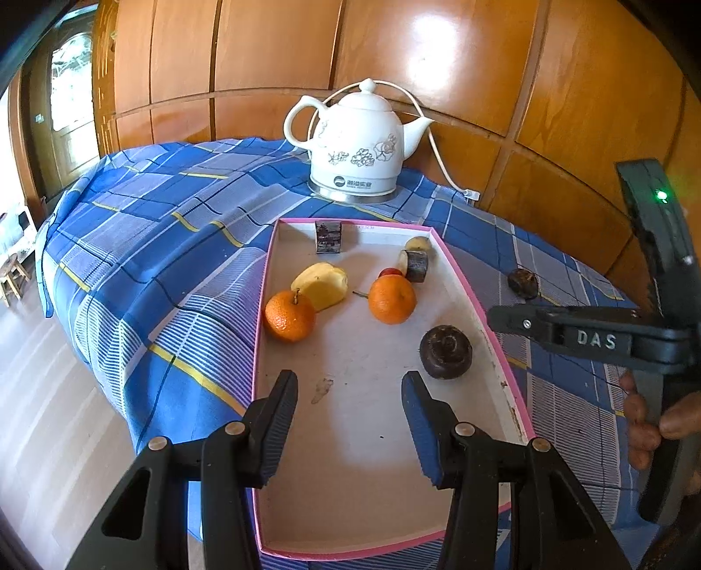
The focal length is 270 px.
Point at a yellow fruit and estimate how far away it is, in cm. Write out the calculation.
Location: (321, 285)
Opposite edges: (304, 269), (341, 300)
Span in pixels = √((341 - 304)² + (300 - 269)²) = 48 px
Actual span ≈ 4.2 cm
Distance = focal length · actual span / span in pixels = 270 · 4.2 / 48 = 23.6 cm
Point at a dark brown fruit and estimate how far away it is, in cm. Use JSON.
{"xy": [446, 351], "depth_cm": 19.4}
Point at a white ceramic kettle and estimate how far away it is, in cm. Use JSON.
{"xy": [357, 140], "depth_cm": 32.8}
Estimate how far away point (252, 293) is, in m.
0.229
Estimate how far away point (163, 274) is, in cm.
21.5
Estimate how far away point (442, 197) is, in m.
0.471
